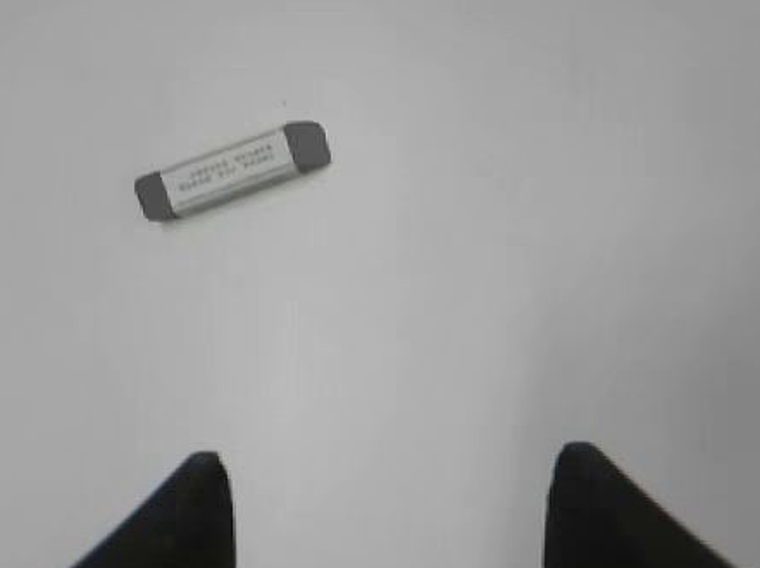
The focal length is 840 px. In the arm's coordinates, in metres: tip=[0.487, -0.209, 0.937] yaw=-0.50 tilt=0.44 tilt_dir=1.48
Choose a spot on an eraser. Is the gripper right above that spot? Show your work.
Eraser: at (195, 185)
Where the gripper would land: (472, 405)
Offset right in the image ≈ -0.088 m
Offset up in the image ≈ 0.072 m
Image right, in the arm's axes = (cos(yaw), sin(yaw)) = (cos(-0.50), sin(-0.50)) = (0.878, -0.479)
Image up, in the arm's axes = (-sin(yaw), cos(yaw)) = (0.479, 0.878)
Move = offset right · image right + offset up · image up = -0.088 · (0.878, -0.479) + 0.072 · (0.479, 0.878) = (-0.043, 0.105) m
Goal = tip + move = (0.487, -0.209) + (-0.043, 0.105) = (0.444, -0.104) m
Length of the move = √((-0.043)² + 0.105²) = 0.113 m
Lined up (within 0.02 m)? 0.113 ≥ 0.02, so no
